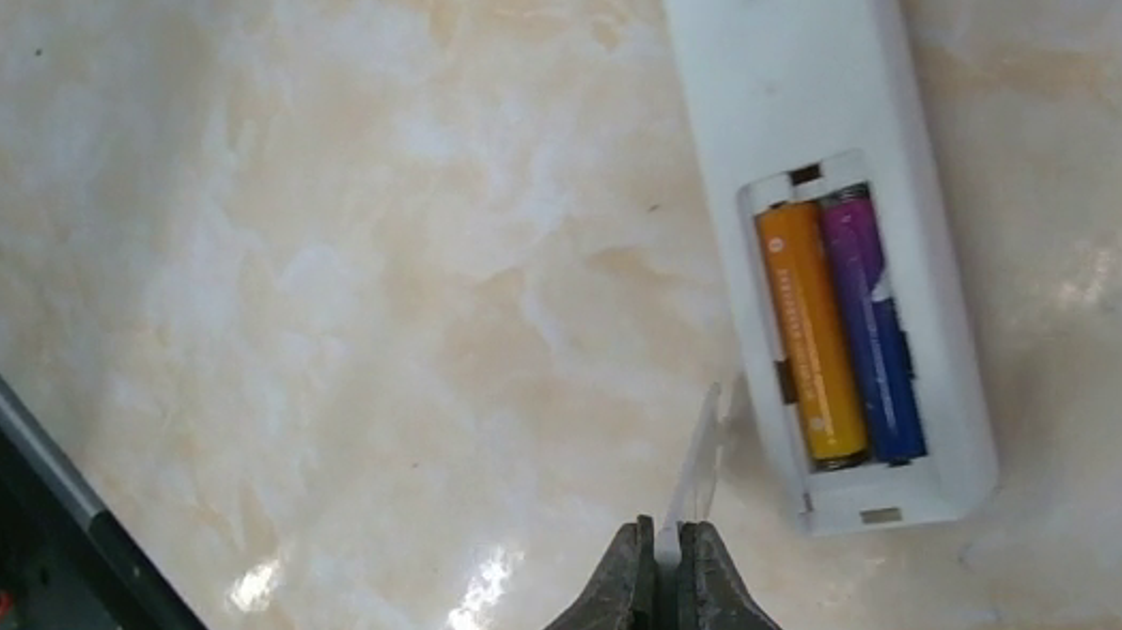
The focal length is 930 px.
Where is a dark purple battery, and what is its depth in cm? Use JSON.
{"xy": [851, 225], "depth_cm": 14.9}
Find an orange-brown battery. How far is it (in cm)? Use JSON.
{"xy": [787, 225], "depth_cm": 15.4}
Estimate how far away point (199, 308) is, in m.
0.262
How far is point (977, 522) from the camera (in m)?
0.166
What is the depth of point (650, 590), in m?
0.114
